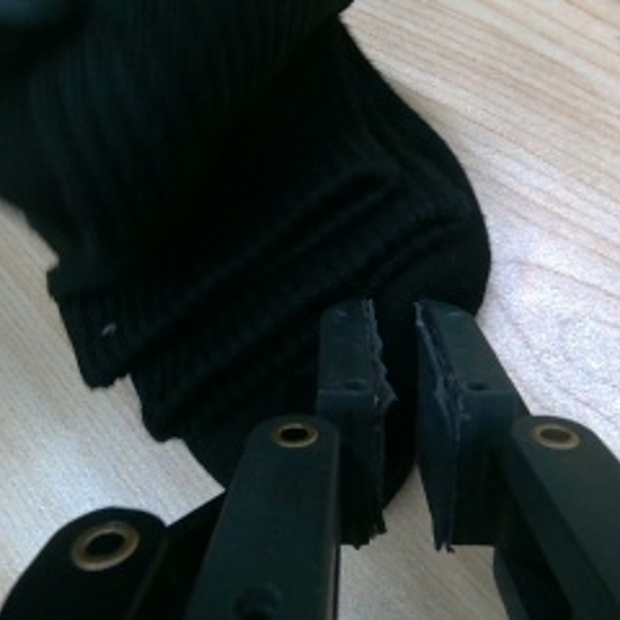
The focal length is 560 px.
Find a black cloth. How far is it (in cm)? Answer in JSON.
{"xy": [241, 189], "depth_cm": 10.0}
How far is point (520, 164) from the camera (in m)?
0.123
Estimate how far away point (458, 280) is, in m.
0.099
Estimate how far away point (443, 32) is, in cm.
13.6
